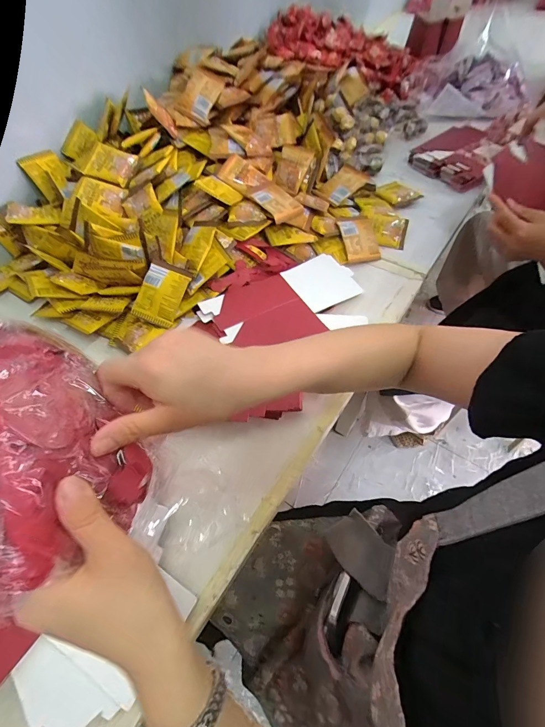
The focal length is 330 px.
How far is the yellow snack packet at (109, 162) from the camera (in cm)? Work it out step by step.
Edge pixels: (85, 155), (135, 172)
Real size ≈ 9.3 cm
Size in the image = sqrt((135 - 85)^2 + (172 - 155)^2) = 53 px
Depth = focal length * real size / size in the image = 330 * 9.3 / 53 = 57.9 cm
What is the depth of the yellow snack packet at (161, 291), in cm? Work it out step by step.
Edge pixels: (173, 266), (149, 324)
Real size ≈ 9.5 cm
Size in the image = sqrt((173 - 149)^2 + (324 - 266)^2) = 63 px
Depth = focal length * real size / size in the image = 330 * 9.5 / 63 = 49.8 cm
